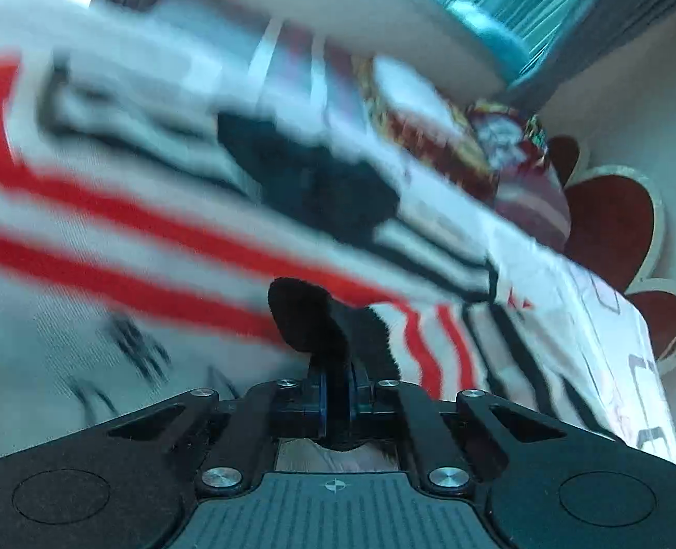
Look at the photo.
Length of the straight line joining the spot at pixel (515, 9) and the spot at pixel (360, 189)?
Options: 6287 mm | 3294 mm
3294 mm

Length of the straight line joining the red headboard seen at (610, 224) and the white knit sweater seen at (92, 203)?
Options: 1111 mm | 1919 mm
1919 mm

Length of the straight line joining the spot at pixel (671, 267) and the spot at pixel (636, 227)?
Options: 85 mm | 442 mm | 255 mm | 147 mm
255 mm

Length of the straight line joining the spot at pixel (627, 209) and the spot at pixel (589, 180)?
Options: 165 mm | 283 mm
283 mm

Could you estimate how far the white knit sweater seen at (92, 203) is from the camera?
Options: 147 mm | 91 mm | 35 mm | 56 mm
147 mm

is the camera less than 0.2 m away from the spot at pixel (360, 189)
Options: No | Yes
No

